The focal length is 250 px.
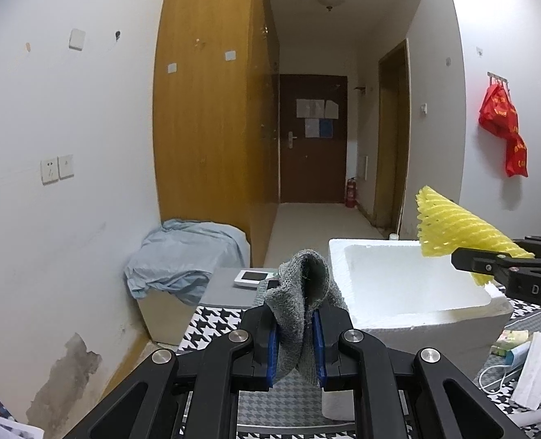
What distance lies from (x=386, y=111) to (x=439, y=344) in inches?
113.54

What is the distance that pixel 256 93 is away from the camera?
160.4cm

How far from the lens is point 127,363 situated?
995mm

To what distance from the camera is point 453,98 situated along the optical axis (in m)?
1.133

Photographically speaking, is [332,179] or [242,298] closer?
[242,298]

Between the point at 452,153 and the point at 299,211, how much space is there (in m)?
2.486

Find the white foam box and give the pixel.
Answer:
(424, 312)

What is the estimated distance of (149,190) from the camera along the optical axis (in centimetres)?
138.3

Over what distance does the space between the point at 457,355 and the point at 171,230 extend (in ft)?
4.907

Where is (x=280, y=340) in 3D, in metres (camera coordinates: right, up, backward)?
(0.003, -0.048, -0.091)

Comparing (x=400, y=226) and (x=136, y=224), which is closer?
(x=136, y=224)

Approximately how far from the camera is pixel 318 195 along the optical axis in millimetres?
3960

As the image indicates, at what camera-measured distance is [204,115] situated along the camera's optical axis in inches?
51.45

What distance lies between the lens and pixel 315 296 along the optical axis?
0.093 metres

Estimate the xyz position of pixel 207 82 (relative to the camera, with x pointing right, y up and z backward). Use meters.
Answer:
(-0.373, 0.771, -1.245)

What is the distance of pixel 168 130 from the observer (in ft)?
4.428

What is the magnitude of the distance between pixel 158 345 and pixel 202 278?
613 millimetres

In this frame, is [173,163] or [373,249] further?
[173,163]
